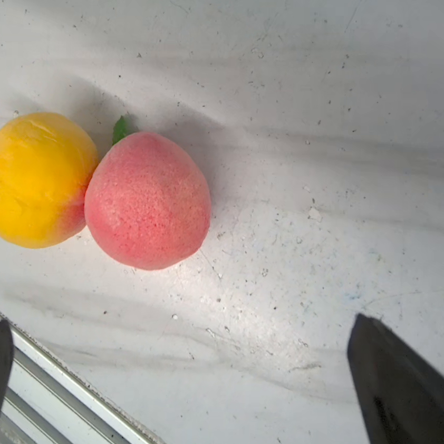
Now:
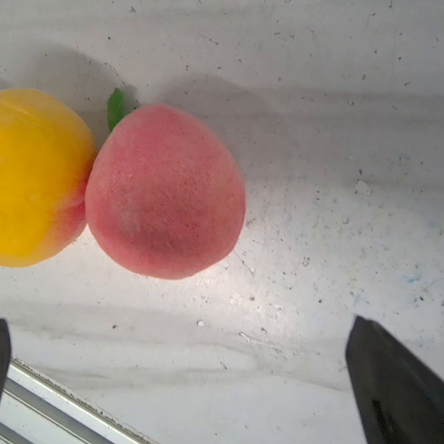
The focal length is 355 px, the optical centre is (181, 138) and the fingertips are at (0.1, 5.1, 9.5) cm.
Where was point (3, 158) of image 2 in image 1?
[27, 163]
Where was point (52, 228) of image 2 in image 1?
[59, 220]
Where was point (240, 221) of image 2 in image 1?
[202, 228]
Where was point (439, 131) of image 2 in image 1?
[380, 172]
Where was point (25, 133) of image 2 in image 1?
[45, 145]
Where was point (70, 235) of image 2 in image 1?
[73, 228]
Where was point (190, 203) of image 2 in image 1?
[159, 208]
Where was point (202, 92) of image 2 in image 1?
[188, 124]
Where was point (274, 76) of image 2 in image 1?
[247, 116]
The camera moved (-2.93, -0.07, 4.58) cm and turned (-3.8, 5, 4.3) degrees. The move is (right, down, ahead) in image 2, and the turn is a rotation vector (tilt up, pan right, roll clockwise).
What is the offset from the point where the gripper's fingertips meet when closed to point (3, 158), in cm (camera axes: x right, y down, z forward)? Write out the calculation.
In image 1: (27, 163)
Lens distortion: small
Corrected for the turn = (27, 163) rotated by (3.8, -5, -4.3) degrees = (-9, 153)
Shift in x = -9 - 3 = -12 px
Pixels from centre = -9 - 181 = -190 px
Depth = (focal length * move right - pixels from centre * move ahead) / shift = (355 * (-2.93) - (-190) * 4.58) / (-12) = (-1040.15 - (-870.2)) / (-12) = -169.95 / (-12) = 14.2 cm
Right of the camera = (x - centre x) * depth / focal length = (3 - 181) * 14.2 / 355 = -7.1 cm
Down from the camera = (y - centre y) * depth / focal length = (158 - 138) * 14.2 / 355 = 0.8 cm
From the fingertips = (right, down, depth) - fingertips = (-7.1, 0.8, 14.2) - (0.1, 5.1, 9.5) = (-7.2, -4.3, 4.7) cm
Between the fingers? no
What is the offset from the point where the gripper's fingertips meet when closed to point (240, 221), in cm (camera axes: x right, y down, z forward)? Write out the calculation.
In image 1: (202, 228)
Lens distortion: small
Corrected for the turn = (202, 228) rotated by (3.8, -5, -4.3) degrees = (177, 203)
Shift in x = 177 - 240 = -63 px
Pixels from centre = 177 - 181 = -4 px
Depth = (focal length * move right - pixels from centre * move ahead) / shift = (355 * (-2.93) - (-4) * 4.58) / (-63) = (-1040.15 - (-18.32)) / (-63) = -1021.83 / (-63) = 16.2 cm
Right of the camera ≈ 2.7 cm
Down from the camera ≈ 3.5 cm
From the fingertips = (right, down, depth) - fingertips = (2.7, 3.5, 16.2) - (0.1, 5.1, 9.5) = (2.6, -1.6, 6.7) cm
Between the fingers? no
